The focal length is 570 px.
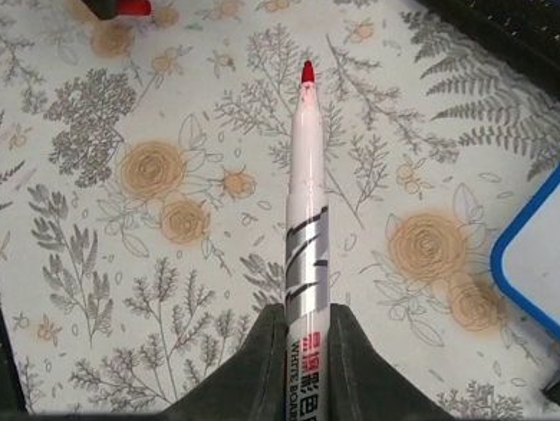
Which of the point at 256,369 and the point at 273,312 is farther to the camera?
the point at 273,312

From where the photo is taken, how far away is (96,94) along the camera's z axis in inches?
14.90

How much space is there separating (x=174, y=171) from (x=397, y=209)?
0.135 meters

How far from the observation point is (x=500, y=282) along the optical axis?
27.5 centimetres

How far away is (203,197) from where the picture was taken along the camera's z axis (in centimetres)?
34.0

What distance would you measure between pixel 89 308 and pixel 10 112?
0.148m

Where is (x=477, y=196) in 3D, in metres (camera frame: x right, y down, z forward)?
(0.114, -0.008, 0.319)

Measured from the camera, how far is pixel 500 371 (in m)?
0.280

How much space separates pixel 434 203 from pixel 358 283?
65 millimetres

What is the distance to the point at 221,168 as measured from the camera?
0.346 metres

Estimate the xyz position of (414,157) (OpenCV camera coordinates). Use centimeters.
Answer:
(8.0, -3.1, 33.4)

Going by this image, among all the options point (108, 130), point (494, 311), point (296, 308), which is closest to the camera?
point (296, 308)

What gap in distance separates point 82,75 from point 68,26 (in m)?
0.044

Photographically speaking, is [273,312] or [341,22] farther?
[341,22]

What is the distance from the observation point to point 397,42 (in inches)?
14.47

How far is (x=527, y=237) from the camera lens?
26.6 centimetres

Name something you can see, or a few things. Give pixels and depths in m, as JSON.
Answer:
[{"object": "uncapped white marker", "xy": [305, 219], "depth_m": 0.127}]

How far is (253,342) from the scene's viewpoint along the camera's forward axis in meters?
0.110
